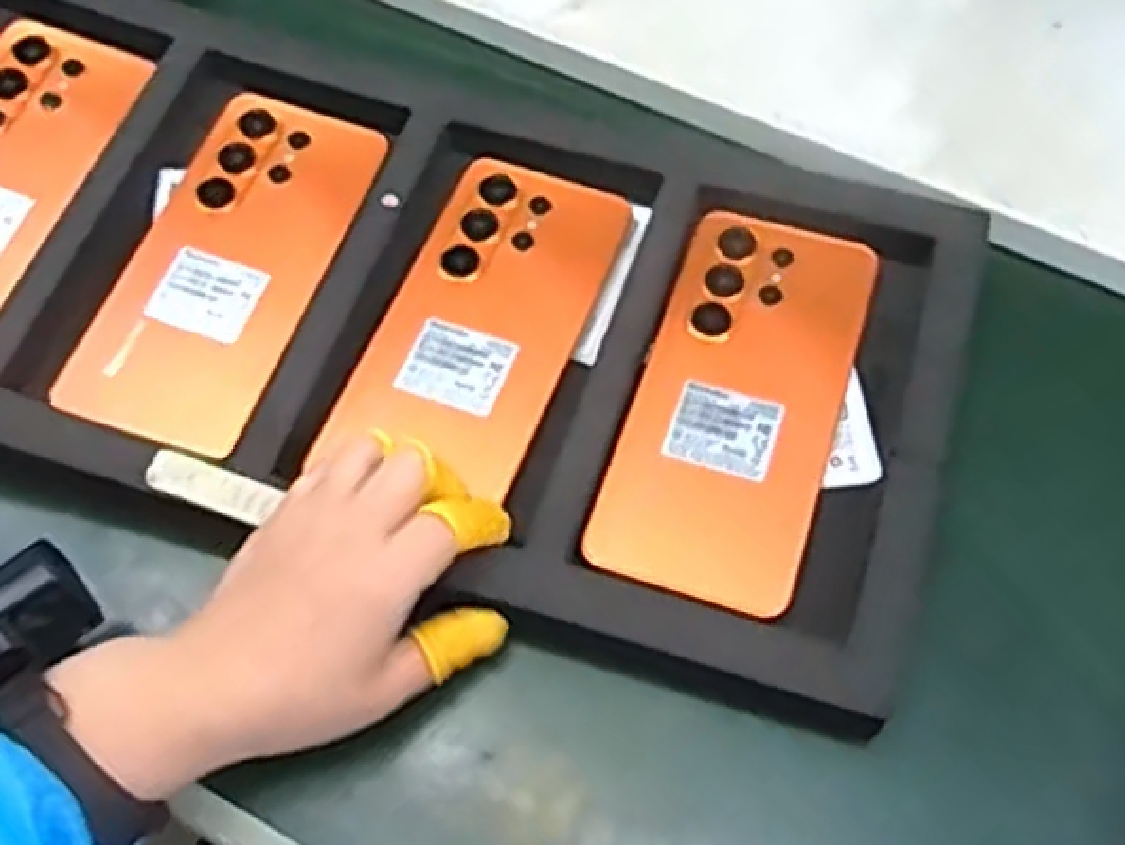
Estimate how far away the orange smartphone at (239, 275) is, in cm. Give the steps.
Opposite edges: (303, 108), (131, 434)
Real size parallel to the image plane ≈ 15.4 cm
Size in the image = √((303 − 131)² + (434 − 108)²) = 369 px
Focal length ≈ 1150 px
Distance from the camera = focal length × real size ÷ size in the image = 1150 × 15.4 ÷ 369 = 48.0 cm
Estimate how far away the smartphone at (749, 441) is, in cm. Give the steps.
Opposite edges: (792, 226), (678, 594)
Real size parallel to the image plane ≈ 14.9 cm
Size in the image = √((792 − 678)² + (594 − 226)²) = 385 px
Distance from the camera = focal length × real size ÷ size in the image = 1150 × 14.9 ÷ 385 = 44.5 cm
